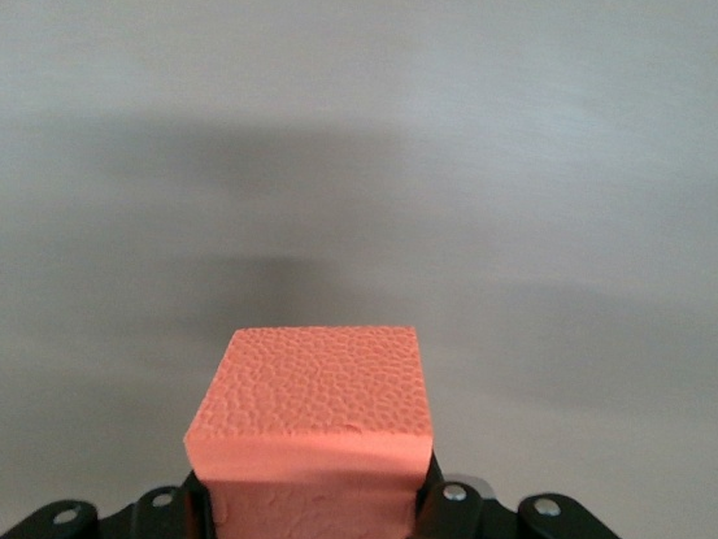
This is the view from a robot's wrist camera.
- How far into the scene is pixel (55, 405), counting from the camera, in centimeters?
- 32.2 cm
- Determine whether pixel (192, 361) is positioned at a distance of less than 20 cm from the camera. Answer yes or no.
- No
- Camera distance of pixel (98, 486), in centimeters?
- 33.5 cm
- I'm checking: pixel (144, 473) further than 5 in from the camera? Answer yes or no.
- Yes
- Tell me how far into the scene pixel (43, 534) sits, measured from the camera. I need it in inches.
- 4.0 in
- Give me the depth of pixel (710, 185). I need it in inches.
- 10.2 in
